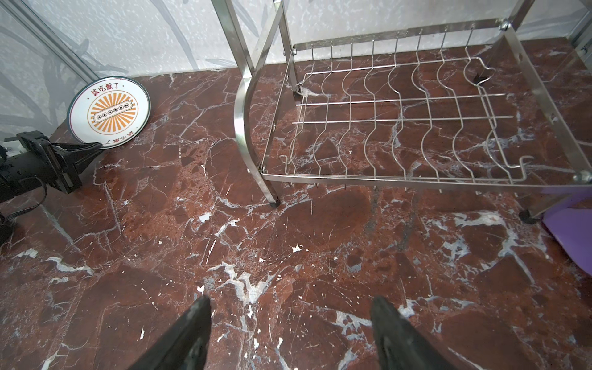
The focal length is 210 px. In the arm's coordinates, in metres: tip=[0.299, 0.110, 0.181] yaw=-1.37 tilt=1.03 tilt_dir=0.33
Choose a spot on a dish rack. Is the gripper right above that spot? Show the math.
Dish rack: at (401, 120)
Spot straight below the gripper: (318, 316)
Gap right in the image ≈ 0.160 m
Gap up in the image ≈ 0.257 m
Image right, in the arm's axes = (cos(yaw), sin(yaw)) = (cos(-1.37), sin(-1.37)) = (0.199, -0.980)
Image up, in the arm's axes = (-sin(yaw), cos(yaw)) = (0.980, 0.199)
Move = gap right * image right + gap up * image up = 0.160 * (0.199, -0.980) + 0.257 * (0.980, 0.199) = (0.284, -0.106) m
Goal = tip + move = (0.299, 0.110) + (0.284, -0.106) = (0.583, 0.004) m
Length of the move = sqrt(0.284^2 + (-0.106)^2) = 0.303 m
Lined up (within 0.02 m)? 0.303 >= 0.02, so no
